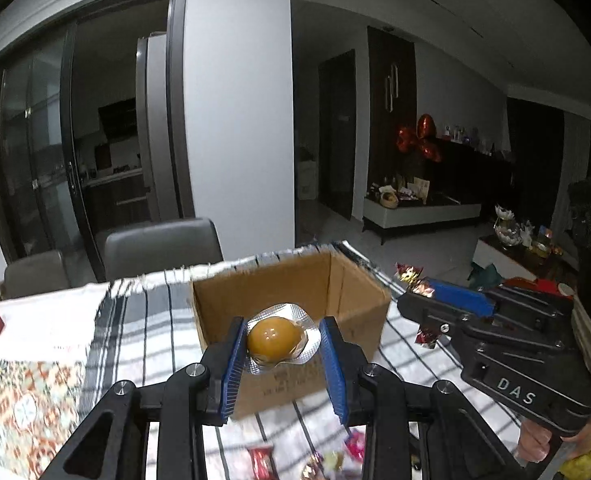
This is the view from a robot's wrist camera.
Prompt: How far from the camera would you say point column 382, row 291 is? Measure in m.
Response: 0.31

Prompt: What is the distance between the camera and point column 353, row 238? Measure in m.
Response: 2.60

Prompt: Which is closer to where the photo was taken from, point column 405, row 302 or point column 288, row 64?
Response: point column 405, row 302

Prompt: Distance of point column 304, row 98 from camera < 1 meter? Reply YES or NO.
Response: NO

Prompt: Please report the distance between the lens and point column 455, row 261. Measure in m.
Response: 2.15

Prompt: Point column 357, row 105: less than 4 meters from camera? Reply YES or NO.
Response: YES

